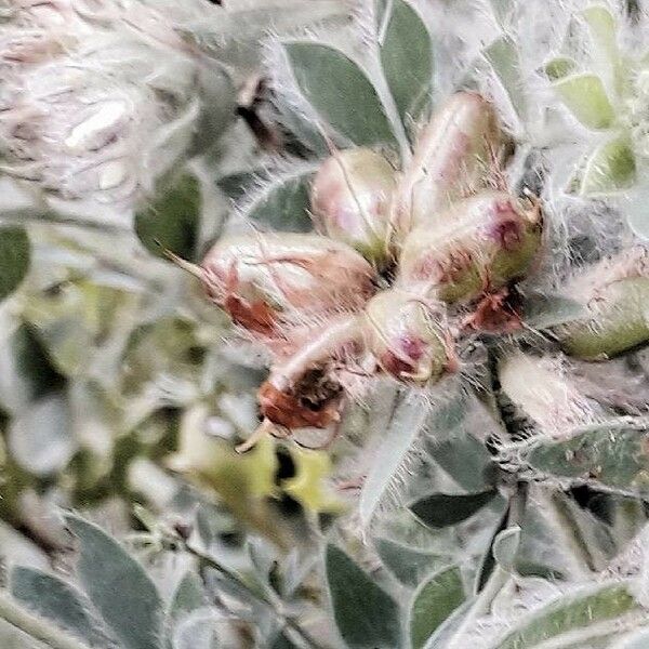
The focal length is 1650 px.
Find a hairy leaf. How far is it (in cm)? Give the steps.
Position in the image: (339, 92)
Edge pixels: (292, 41), (387, 143)
Size in pixels = √((387 − 292)² + (143 − 41)²) = 139 px
Physical size ≈ 1.1 cm
Depth = focal length × physical size / size in pixels = 1650 × 1.1 / 139 = 13.1 cm
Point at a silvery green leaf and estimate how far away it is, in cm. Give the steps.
Position in the image: (573, 619)
Edge pixels: (489, 646), (634, 599)
Size in pixels = √((634 − 489)² + (646 − 599)²) = 152 px
Physical size ≈ 1.0 cm
Depth = focal length × physical size / size in pixels = 1650 × 1.0 / 152 = 10.9 cm
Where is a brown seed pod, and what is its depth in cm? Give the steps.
Position in the image: (282, 278)
Edge pixels: (174, 259), (373, 278)
Size in pixels = √((373 − 174)² + (278 − 259)²) = 200 px
Physical size ≈ 1.4 cm
Depth = focal length × physical size / size in pixels = 1650 × 1.4 / 200 = 11.6 cm
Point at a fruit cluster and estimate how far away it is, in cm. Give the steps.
Position in the image: (381, 267)
Edge pixels: (261, 387), (504, 150)
Size in pixels = √((504 − 261)² + (387 − 150)²) = 339 px
Physical size ≈ 2.3 cm
Depth = focal length × physical size / size in pixels = 1650 × 2.3 / 339 = 11.2 cm
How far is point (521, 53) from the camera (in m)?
0.117
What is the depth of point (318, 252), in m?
0.114
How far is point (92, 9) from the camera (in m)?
0.127
